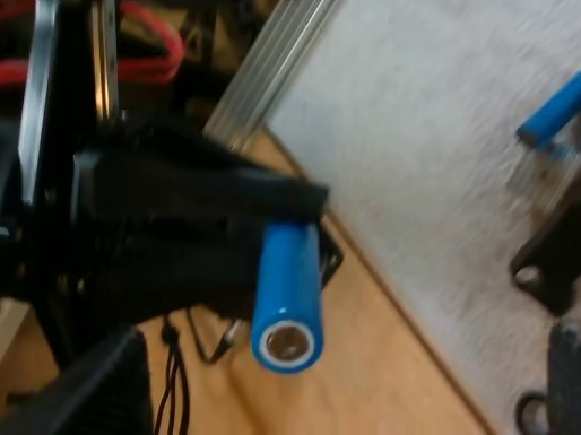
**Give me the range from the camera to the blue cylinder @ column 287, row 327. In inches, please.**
About 6.8 inches.

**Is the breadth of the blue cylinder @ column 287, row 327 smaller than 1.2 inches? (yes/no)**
Yes

